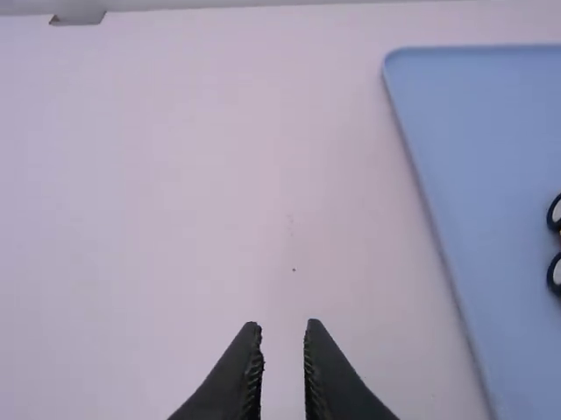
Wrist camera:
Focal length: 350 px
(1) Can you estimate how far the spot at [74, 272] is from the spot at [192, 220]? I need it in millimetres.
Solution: 84mm
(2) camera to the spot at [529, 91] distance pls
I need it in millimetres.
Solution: 327mm
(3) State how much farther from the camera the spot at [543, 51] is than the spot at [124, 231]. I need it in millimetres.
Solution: 116mm
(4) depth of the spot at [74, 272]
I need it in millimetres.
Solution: 228mm
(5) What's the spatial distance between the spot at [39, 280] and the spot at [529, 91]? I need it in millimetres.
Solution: 441mm
